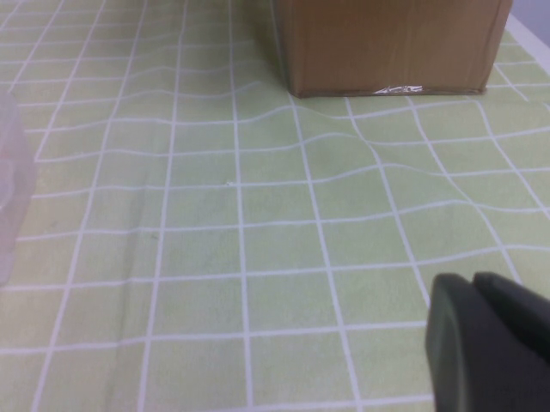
How far back from the lens is the brown cardboard box at (391, 43)? I need it in centimeters. No need to be exact. 41 cm
How far off is the green checked cloth at (215, 215) from whoever took this picture? I need it in centimeters. No need to be exact. 33 cm
Please estimate how far the green checked cloth at (215, 215) lies from the brown cardboard box at (391, 43). I need it in centimeters. No need to be exact. 20 cm
What depth would a depth sensor at the camera report for the point at (231, 57)? I need it in centimeters. No need to be exact. 49 cm
Not the pixel distance, the real one: how far is the point at (65, 350) from the point at (231, 57)? I need it in centimeters. No need to be exact. 32 cm
How far off is the point at (186, 316) from whoever took this picture? I need it in centimeters. No need to be exact. 27 cm
Let me check the distance from the point at (37, 22) to the point at (137, 329). I need it in centimeters. No need to be exact. 46 cm
Along the viewing direction, how far away is the point at (394, 266)? I need it in centimeters. No need to be exact. 29 cm
